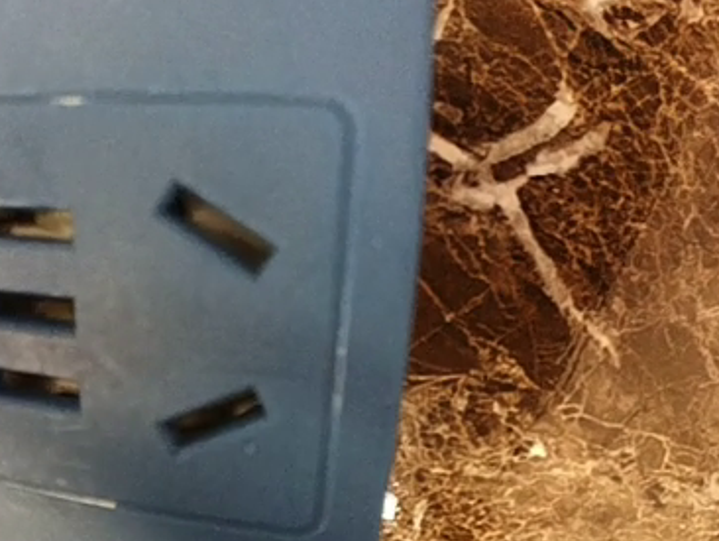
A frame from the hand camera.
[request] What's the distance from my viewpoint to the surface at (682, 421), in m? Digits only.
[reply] 0.145
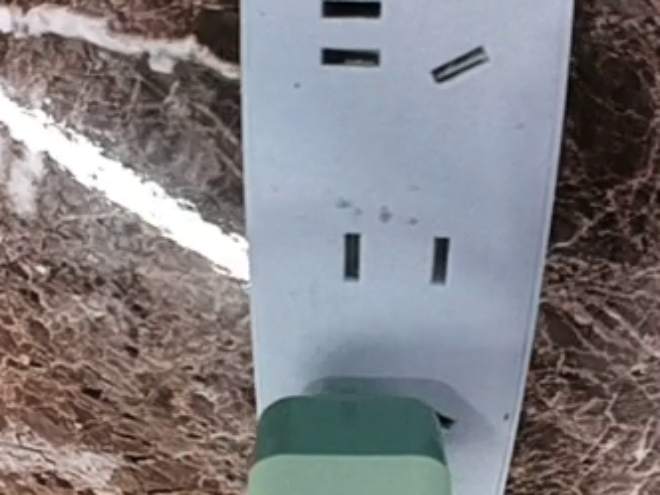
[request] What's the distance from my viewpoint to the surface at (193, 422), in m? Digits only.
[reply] 0.149
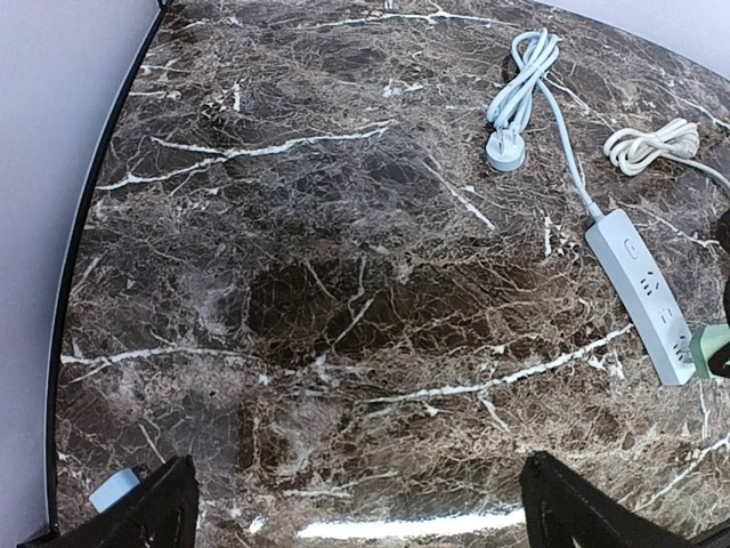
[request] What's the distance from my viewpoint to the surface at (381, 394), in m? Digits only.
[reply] 0.275
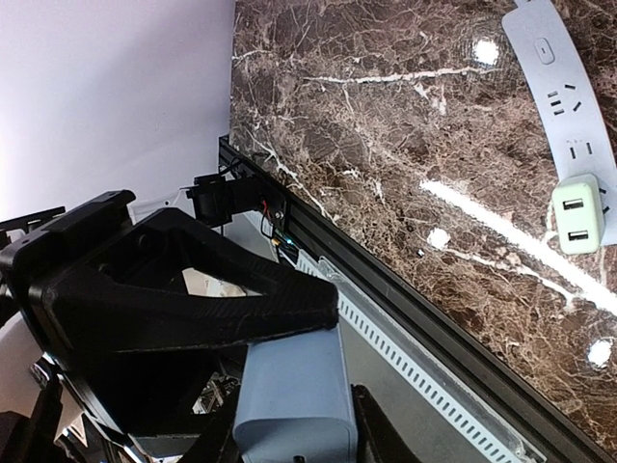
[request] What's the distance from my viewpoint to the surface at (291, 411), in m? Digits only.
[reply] 0.061
